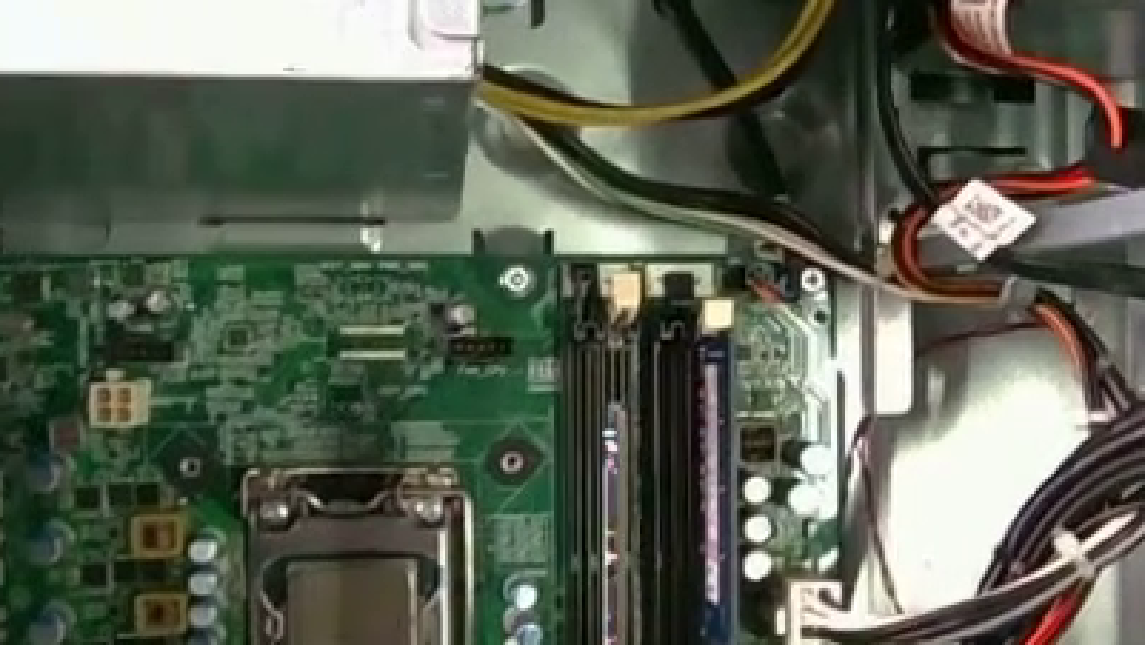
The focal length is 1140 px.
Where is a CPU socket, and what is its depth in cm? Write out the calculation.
Position in the image: (358, 552)
Edges: (249, 620), (463, 616)
Size in pixels = √((463 - 249)² + (620 - 616)²) = 214 px
True size ≈ 4.9 cm
Distance = focal length · true size / size in pixels = 1140 · 4.9 / 214 = 26.1 cm
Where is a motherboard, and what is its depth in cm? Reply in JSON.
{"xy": [249, 566], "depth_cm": 26.0}
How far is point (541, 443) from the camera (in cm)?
27.3
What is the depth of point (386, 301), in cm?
26.9
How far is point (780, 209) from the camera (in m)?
0.27
